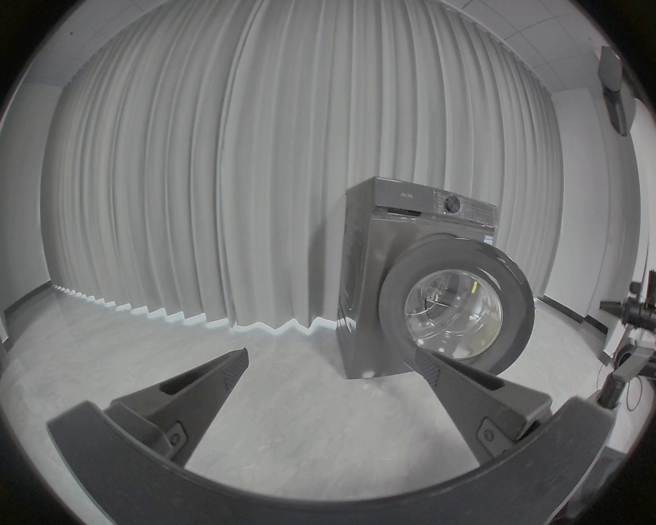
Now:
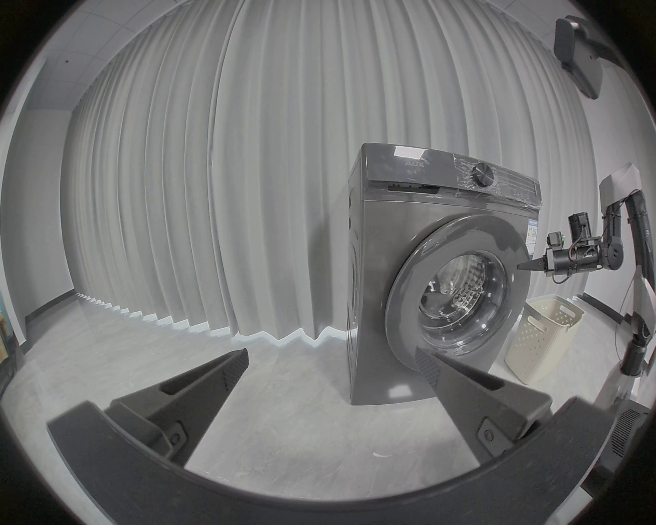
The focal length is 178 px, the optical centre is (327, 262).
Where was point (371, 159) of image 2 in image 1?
[379, 189]
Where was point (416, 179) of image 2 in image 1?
[406, 206]
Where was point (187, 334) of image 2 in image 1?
[182, 326]
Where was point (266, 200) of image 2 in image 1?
[274, 203]
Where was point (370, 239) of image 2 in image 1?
[372, 246]
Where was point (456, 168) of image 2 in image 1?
[434, 199]
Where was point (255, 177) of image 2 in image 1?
[264, 182]
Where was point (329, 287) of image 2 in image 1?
[322, 282]
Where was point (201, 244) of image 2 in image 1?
[204, 239]
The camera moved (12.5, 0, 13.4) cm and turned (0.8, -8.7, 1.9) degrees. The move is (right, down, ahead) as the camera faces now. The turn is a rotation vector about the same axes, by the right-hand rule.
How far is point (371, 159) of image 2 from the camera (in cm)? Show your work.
In image 1: (379, 189)
Lens distortion: too large to triangulate
Depth by eye ≈ 32.5 cm
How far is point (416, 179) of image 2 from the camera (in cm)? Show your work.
In image 1: (406, 206)
Lens distortion: too large to triangulate
Depth by eye ≈ 32.4 cm
